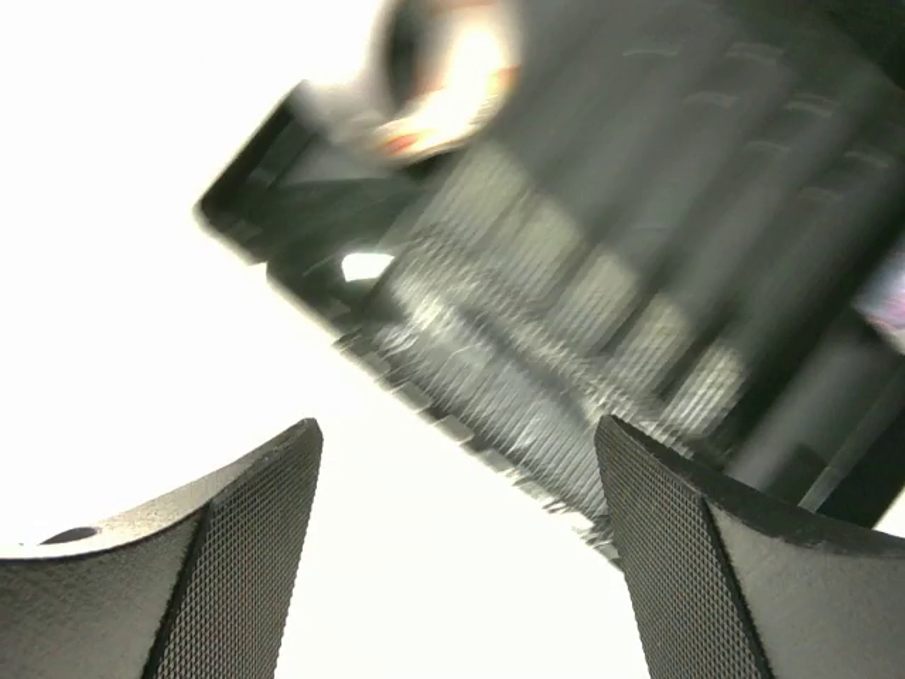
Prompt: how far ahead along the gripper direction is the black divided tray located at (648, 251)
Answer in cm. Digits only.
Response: 16.7

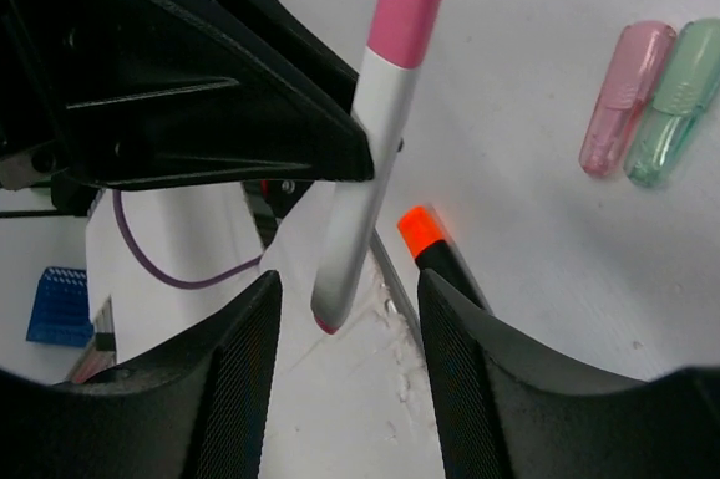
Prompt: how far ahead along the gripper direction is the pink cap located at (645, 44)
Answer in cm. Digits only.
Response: 15.1

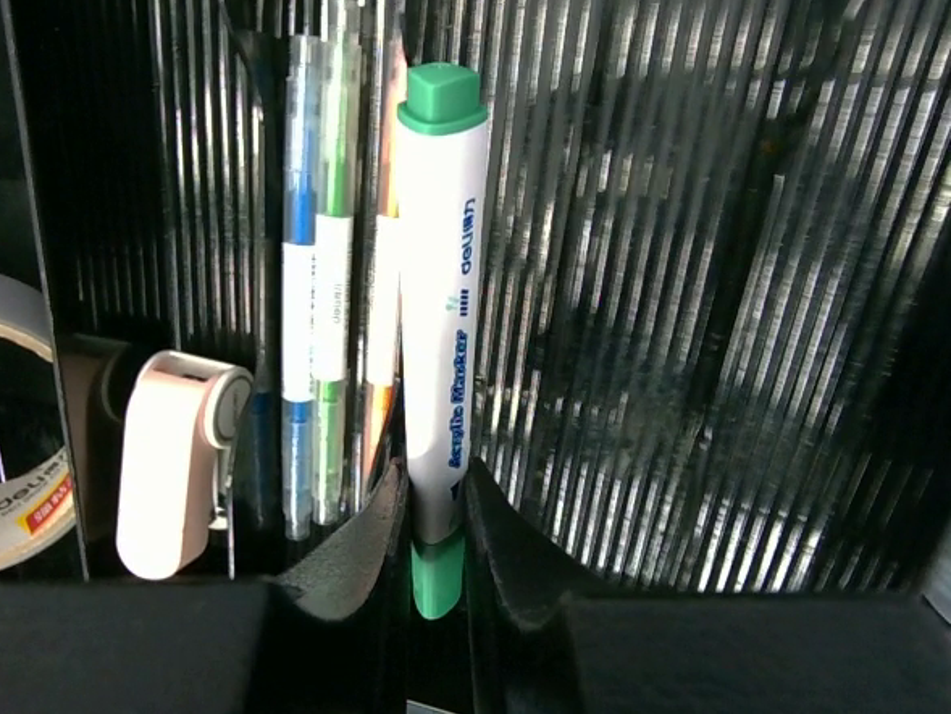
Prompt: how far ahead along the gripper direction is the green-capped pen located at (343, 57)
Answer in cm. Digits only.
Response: 8.2

